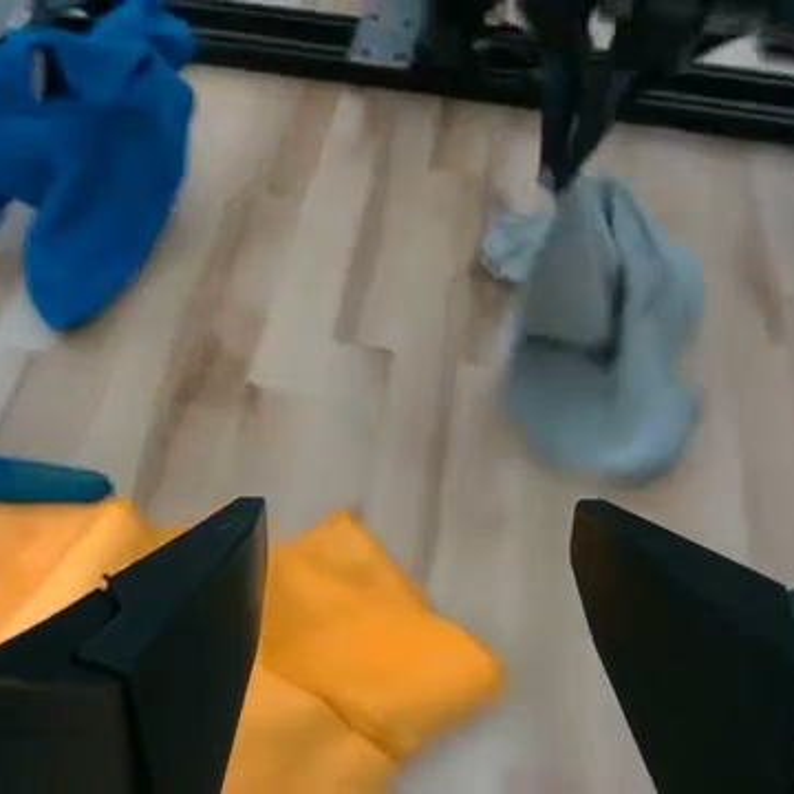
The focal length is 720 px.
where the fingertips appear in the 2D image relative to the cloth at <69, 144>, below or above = below
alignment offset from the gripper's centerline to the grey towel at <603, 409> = right by 14.5 cm / down by 10.2 cm
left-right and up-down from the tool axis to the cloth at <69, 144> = left by 18.9 cm / up by 5.7 cm
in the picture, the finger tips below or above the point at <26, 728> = above
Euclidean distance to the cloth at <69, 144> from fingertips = 41.9 cm
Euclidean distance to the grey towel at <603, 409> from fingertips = 37.2 cm
